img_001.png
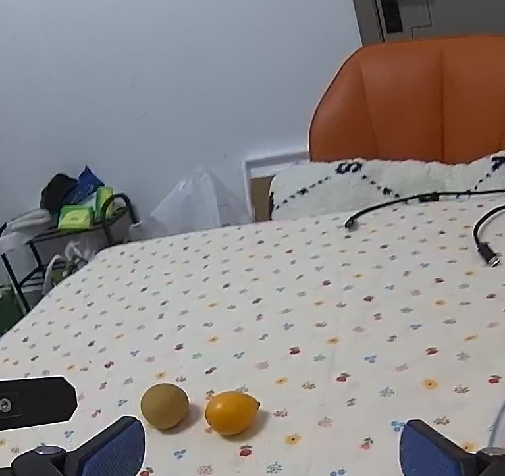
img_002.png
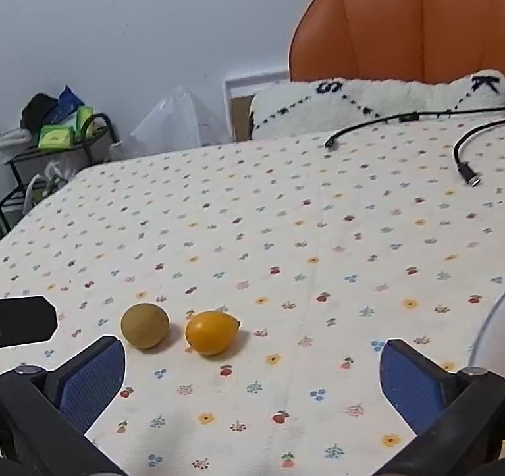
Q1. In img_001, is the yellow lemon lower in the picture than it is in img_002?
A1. yes

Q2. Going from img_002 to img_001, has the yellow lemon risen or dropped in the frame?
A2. dropped

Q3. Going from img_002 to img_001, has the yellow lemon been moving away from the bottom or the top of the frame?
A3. the top

